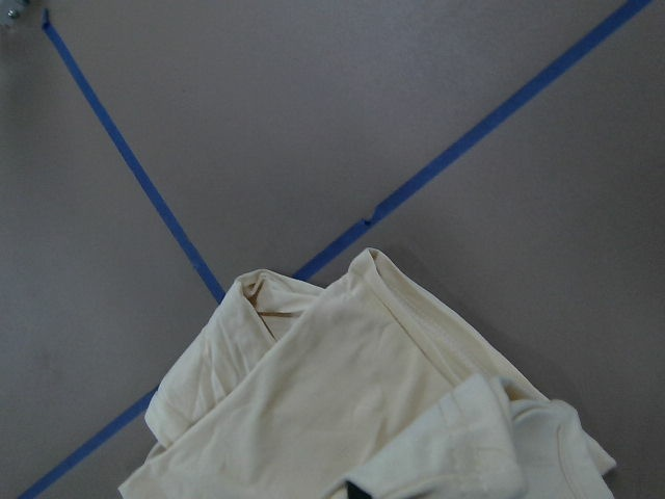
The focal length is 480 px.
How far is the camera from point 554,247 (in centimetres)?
30.5

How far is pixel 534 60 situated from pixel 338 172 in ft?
0.493

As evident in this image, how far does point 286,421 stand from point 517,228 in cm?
20.8

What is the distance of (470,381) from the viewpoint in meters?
0.253

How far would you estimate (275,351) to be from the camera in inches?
13.58

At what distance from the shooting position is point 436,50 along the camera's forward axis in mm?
337

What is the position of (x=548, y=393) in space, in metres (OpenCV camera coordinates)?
(0.134, 0.091, 0.299)

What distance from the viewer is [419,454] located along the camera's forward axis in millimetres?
228

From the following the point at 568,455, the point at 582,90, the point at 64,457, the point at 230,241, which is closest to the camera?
the point at 568,455

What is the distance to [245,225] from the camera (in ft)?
1.220

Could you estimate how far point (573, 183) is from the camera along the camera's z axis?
30.4 centimetres

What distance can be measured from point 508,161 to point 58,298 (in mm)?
386

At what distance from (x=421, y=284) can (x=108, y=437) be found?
285 millimetres

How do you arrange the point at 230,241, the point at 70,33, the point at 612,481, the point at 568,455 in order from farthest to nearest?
the point at 70,33
the point at 230,241
the point at 612,481
the point at 568,455

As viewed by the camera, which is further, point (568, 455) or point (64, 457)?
point (64, 457)

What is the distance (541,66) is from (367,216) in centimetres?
15.1

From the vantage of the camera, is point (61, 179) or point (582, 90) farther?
point (61, 179)

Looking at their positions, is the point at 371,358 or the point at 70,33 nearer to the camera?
the point at 371,358

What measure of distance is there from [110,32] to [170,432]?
34.8cm

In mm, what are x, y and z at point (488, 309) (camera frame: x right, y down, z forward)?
(101, 40, 314)

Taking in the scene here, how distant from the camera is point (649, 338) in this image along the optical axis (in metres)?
0.285

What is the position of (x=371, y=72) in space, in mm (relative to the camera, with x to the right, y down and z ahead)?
(27, -128, 351)

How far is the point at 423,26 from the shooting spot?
13.44 inches
